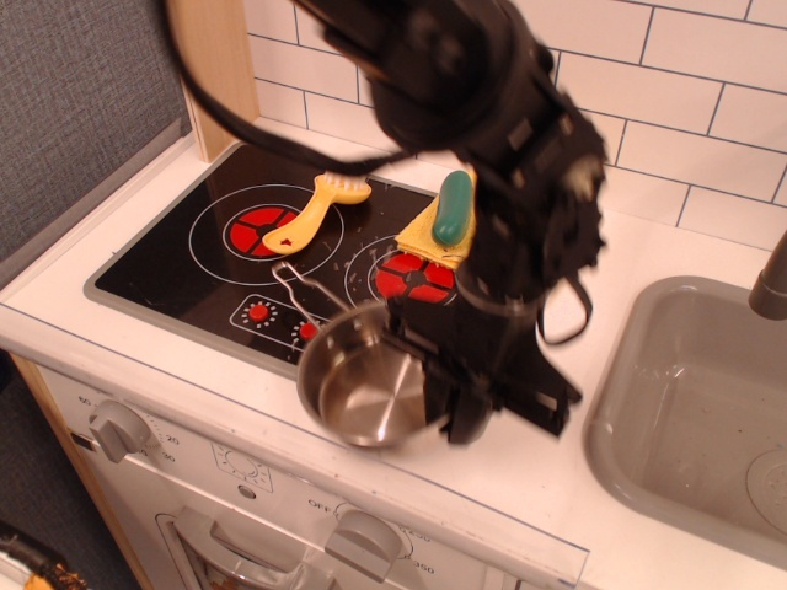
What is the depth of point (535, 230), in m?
0.288
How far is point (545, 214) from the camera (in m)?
0.296
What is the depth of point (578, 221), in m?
0.281
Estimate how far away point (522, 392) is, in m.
0.356
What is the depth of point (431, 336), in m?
0.373
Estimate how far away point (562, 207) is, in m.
0.266
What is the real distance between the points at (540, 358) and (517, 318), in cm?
3.3
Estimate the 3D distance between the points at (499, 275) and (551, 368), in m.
0.066
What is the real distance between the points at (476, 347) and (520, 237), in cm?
7.1
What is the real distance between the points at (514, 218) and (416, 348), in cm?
10.8
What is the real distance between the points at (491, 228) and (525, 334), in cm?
7.9
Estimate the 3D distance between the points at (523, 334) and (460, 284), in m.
0.060
